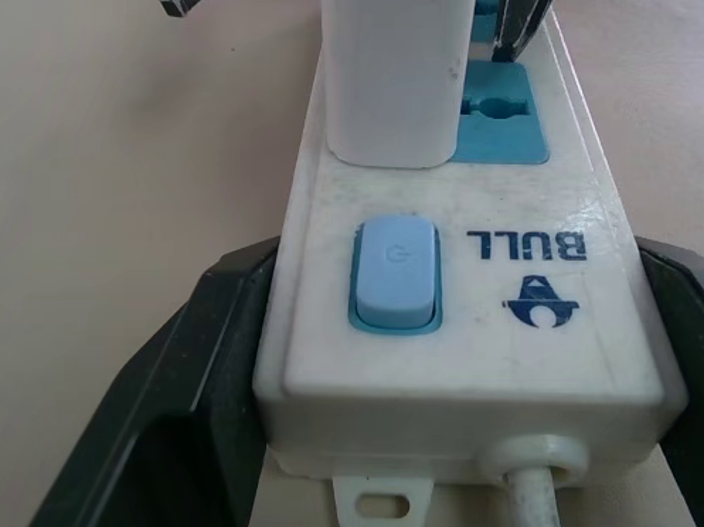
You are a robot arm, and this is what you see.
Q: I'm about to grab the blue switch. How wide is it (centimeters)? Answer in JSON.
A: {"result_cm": 1.3}
